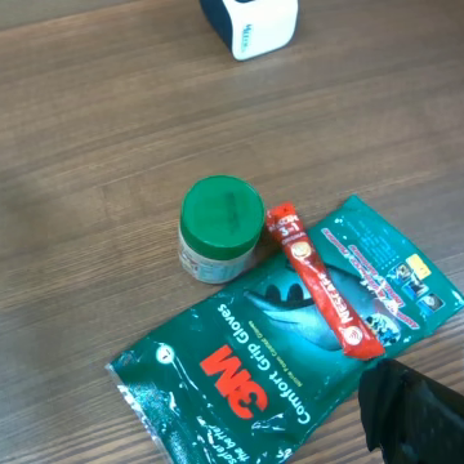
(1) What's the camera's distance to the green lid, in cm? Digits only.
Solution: 32.6
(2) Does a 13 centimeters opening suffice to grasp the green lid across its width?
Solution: Yes.
